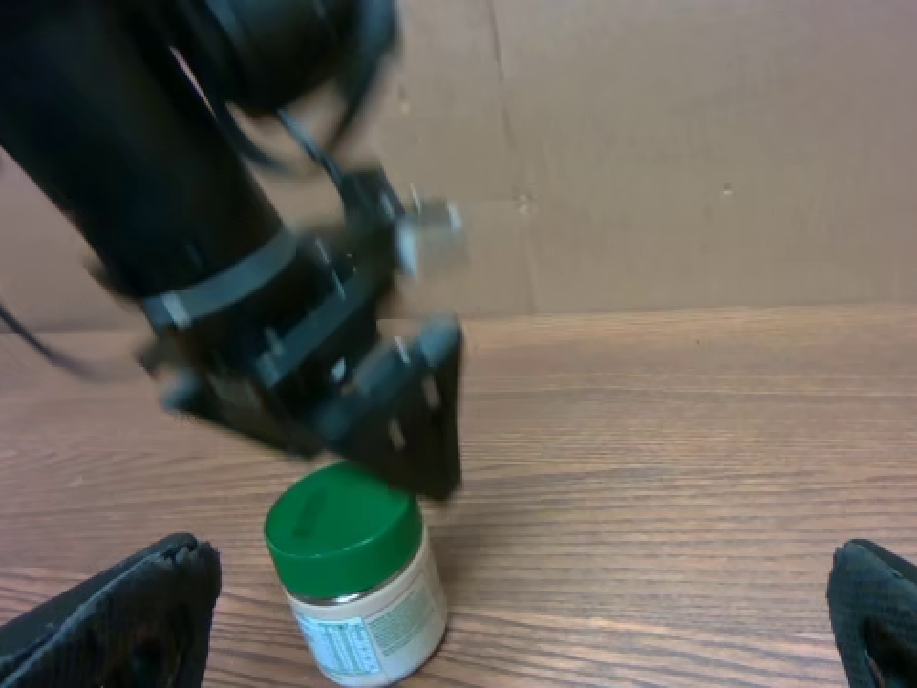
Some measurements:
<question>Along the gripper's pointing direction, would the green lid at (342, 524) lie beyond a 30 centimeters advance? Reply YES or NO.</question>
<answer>NO.</answer>
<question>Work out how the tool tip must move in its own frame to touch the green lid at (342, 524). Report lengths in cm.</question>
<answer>Left by 8.3 centimeters, then down by 10.9 centimeters, then forward by 13.5 centimeters.</answer>
